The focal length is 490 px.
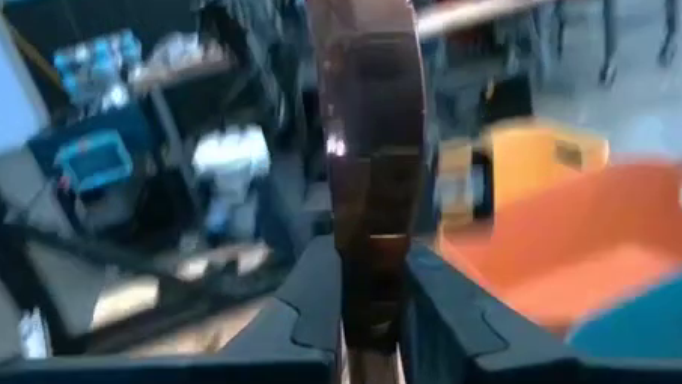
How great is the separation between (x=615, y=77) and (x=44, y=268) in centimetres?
369.3

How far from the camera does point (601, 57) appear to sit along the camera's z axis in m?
3.782

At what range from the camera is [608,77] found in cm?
331.9

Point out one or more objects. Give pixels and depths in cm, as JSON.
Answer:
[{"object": "blade", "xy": [365, 125], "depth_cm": 7.9}]

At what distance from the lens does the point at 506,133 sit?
2.335 ft

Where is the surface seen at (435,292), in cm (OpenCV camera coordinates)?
(1.5, 1.6, 7.9)

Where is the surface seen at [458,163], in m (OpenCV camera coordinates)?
(0.071, -0.017, 0.299)

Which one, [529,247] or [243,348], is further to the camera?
[529,247]

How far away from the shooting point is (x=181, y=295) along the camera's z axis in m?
0.714

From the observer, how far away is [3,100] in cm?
433.9

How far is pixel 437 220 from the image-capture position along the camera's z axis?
292 mm

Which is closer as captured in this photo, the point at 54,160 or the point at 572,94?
the point at 54,160

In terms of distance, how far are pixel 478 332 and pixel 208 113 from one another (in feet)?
9.098

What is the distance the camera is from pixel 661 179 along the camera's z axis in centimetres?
54.7

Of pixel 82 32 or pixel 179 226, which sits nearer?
pixel 179 226

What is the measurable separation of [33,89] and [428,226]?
4972 millimetres

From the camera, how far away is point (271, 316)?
7.1 centimetres

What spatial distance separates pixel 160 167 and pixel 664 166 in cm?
252.1
